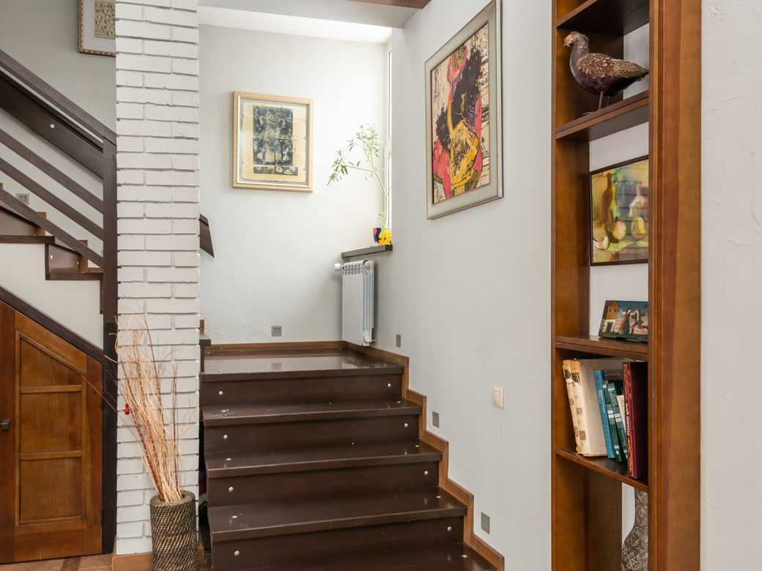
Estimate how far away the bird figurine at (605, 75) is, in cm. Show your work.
Edges: (572, 31), (620, 91)
Physical size: about 20.9 cm
Apparent size = sqrt((620 - 572)^2 + (91 - 31)^2) = 77 px
Focal length: about 570 px
Depth = focal length * physical size / apparent size = 570 * 20.9 / 77 = 154.7 cm
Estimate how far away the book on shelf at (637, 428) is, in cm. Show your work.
Edges: (634, 362), (637, 480)
Physical size: about 29.5 cm
Apparent size = sqrt((637 - 634)^2 + (480 - 362)^2) = 118 px
Depth = focal length * physical size / apparent size = 570 * 29.5 / 118 = 142.5 cm
